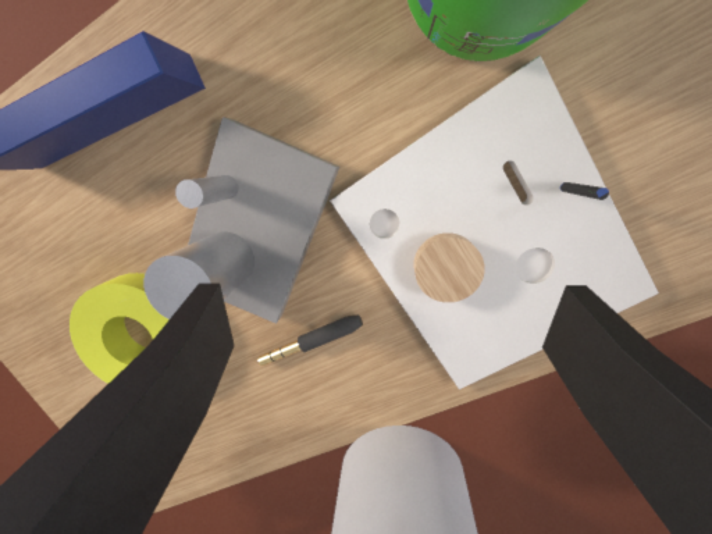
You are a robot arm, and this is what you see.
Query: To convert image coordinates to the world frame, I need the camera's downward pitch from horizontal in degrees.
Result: 72
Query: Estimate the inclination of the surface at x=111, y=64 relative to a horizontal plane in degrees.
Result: 0
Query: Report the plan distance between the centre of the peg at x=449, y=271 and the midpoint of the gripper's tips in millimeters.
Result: 31
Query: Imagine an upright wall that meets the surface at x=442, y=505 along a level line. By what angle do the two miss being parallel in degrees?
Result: 0
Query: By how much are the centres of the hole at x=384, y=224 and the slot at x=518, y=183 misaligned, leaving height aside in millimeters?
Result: 67
